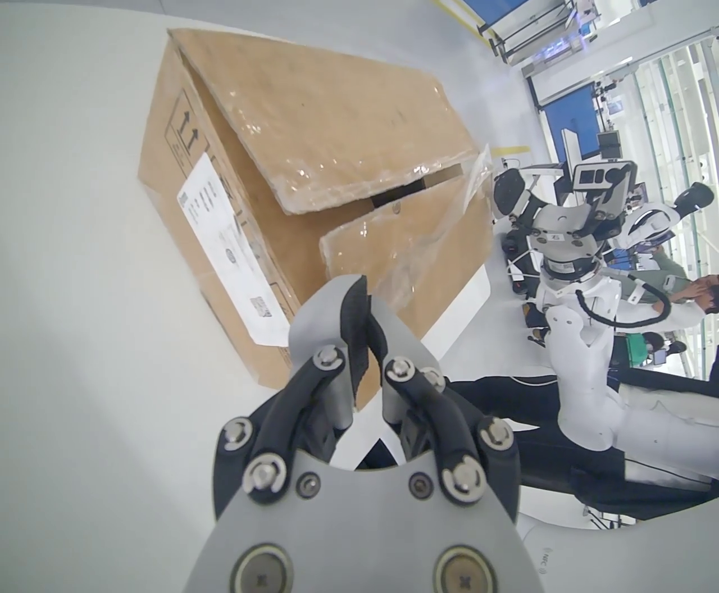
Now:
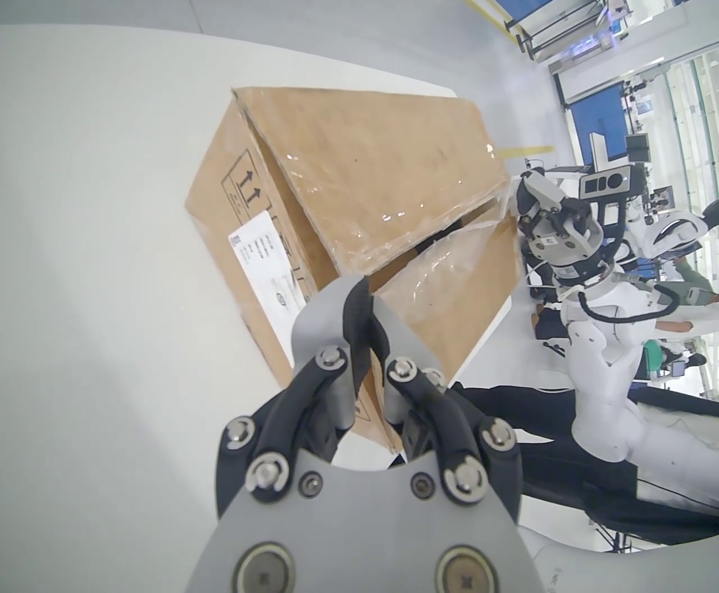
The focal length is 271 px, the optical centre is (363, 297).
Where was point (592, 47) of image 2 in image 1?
[563, 50]
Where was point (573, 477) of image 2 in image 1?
[560, 462]
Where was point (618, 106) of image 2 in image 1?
[589, 107]
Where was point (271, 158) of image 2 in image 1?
[205, 92]
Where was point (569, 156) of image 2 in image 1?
[545, 155]
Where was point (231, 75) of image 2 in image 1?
hidden
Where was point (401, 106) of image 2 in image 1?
[355, 65]
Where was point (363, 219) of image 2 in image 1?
[310, 160]
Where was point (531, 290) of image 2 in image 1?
[513, 283]
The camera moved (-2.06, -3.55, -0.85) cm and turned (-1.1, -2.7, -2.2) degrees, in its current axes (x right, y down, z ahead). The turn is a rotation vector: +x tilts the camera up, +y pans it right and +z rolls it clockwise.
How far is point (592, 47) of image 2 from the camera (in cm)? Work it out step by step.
Match in image 1: (563, 50)
Lens distortion: too large to triangulate
Depth ≈ 352.3 cm
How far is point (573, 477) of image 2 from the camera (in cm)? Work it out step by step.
Match in image 1: (560, 462)
Lens distortion: too large to triangulate
Depth ≈ 74.5 cm
